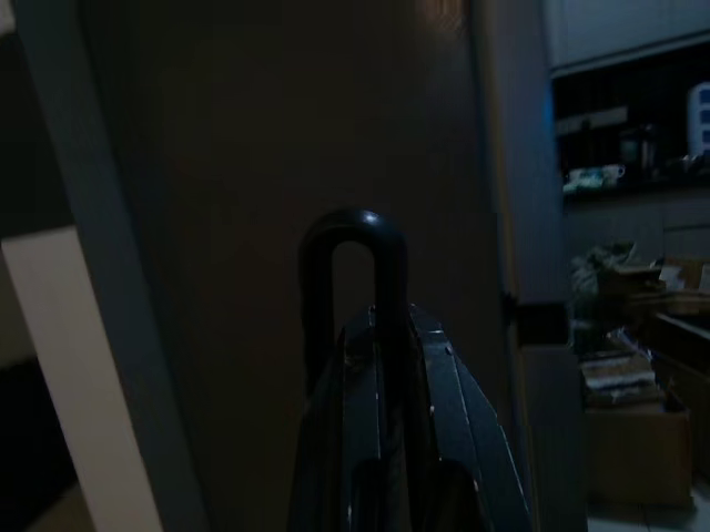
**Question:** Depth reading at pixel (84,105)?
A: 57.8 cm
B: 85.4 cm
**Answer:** A: 57.8 cm

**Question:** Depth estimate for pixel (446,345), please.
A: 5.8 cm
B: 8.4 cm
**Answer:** B: 8.4 cm

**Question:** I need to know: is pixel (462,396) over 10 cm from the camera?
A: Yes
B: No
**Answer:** B: No

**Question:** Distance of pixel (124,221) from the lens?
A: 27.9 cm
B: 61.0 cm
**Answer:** B: 61.0 cm

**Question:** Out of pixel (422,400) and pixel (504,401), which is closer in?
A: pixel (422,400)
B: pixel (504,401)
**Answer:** A: pixel (422,400)

